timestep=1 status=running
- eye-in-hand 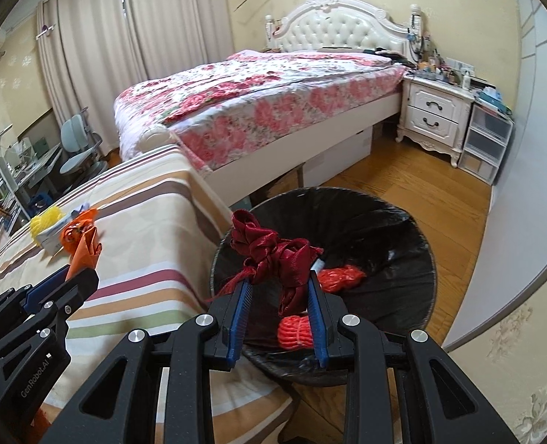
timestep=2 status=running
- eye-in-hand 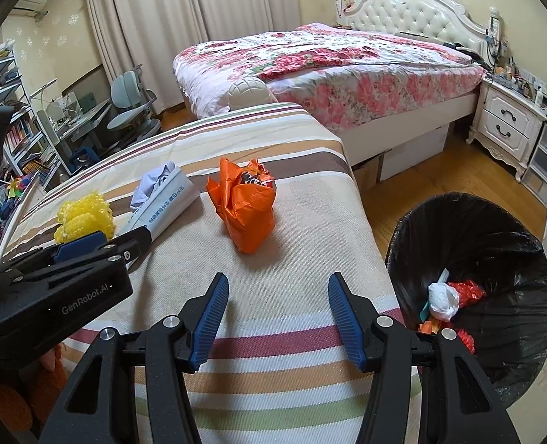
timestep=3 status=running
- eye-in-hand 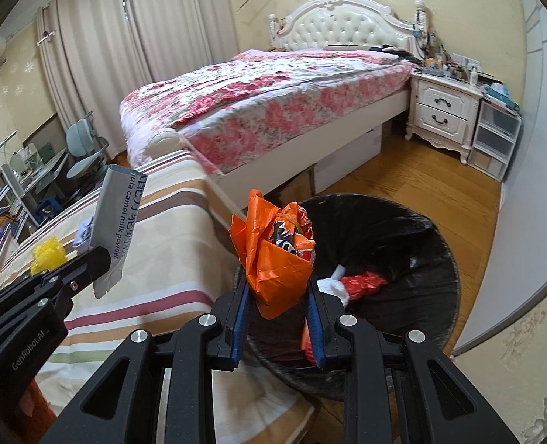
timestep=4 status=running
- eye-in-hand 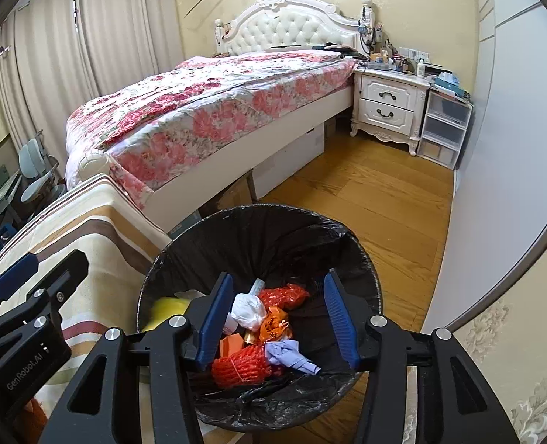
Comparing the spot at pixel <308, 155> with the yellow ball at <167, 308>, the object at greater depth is the spot at pixel <308, 155>.
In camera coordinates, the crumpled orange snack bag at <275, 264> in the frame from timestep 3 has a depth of 98 millimetres.
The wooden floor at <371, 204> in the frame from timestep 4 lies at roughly 1077 millimetres from the camera.
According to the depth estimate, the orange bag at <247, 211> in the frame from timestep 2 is 124 millimetres from the camera.
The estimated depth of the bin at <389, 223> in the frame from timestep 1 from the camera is 287 millimetres.
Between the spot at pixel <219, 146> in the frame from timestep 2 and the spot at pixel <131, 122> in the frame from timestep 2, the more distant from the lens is the spot at pixel <131, 122> in the frame from timestep 2.
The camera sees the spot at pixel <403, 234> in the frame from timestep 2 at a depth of 215 millimetres.
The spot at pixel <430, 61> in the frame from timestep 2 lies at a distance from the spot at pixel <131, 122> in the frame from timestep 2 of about 2315 millimetres.
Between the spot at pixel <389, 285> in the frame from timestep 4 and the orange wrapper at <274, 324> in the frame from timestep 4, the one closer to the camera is the orange wrapper at <274, 324> in the frame from timestep 4.
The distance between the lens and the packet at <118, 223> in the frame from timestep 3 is 122 millimetres.
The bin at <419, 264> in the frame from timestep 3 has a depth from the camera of 259 millimetres.
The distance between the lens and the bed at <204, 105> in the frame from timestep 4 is 647 millimetres.
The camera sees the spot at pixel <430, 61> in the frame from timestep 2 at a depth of 626 millimetres.
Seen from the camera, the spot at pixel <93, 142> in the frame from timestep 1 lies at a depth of 1746 millimetres.
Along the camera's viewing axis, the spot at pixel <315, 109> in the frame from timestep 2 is 547 millimetres out.
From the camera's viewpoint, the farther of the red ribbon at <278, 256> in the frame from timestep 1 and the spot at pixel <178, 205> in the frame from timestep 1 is the spot at pixel <178, 205> in the frame from timestep 1.
